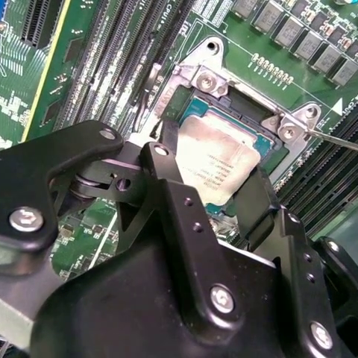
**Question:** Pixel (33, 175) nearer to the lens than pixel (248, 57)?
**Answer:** yes

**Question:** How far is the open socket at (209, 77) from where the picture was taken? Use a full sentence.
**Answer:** The depth of the open socket at (209, 77) is 12.8 centimetres.

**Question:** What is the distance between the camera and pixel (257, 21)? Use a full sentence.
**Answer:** The range from the camera to pixel (257, 21) is 11.6 centimetres.

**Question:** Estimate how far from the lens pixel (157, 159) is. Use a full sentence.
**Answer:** The z-distance from the camera to pixel (157, 159) is 10.7 centimetres.

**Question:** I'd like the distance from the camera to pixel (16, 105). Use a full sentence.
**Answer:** Judging by eye, pixel (16, 105) is 14.8 centimetres from the camera.

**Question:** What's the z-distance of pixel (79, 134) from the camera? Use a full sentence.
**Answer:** The z-distance from the camera to pixel (79, 134) is 10.1 centimetres.

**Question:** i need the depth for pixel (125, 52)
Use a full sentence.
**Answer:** Pixel (125, 52) appears at a camera distance of 13.0 centimetres.

